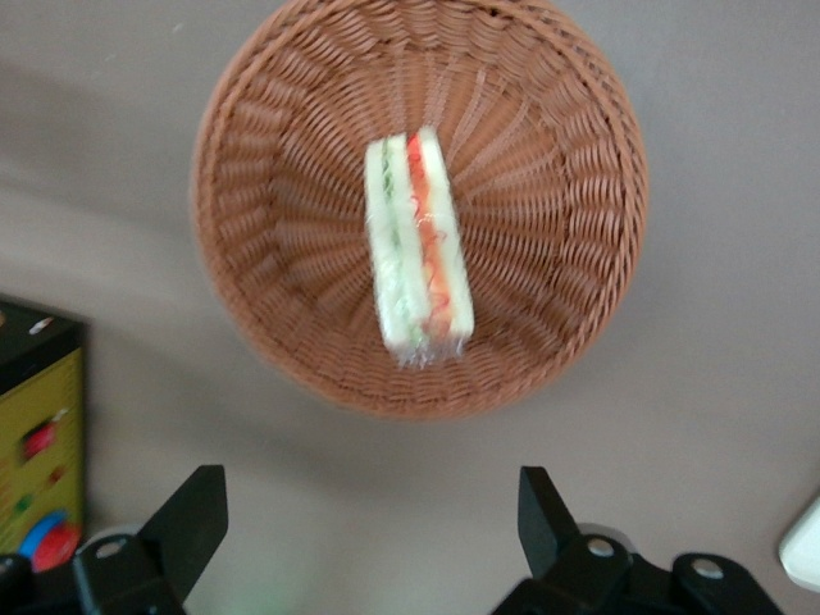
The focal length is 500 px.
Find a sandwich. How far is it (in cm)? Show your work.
Pixel: (418, 244)
Opposite edges: (371, 256), (459, 239)
Apparent span = √((459 − 371)² + (256 − 239)²) = 90 px
Physical span ≈ 5.2 cm
Depth = focal length × physical span / apparent span = 500 × 5.2 / 90 = 28.9 cm
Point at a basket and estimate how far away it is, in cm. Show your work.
Pixel: (537, 168)
Opposite edges: (194, 209), (645, 209)
Apparent span = 645 − 194 = 451 px
Physical span ≈ 29.0 cm
Depth = focal length × physical span / apparent span = 500 × 29.0 / 451 = 32.2 cm
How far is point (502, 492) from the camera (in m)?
0.462
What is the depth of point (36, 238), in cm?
40.6
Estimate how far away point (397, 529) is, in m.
0.490
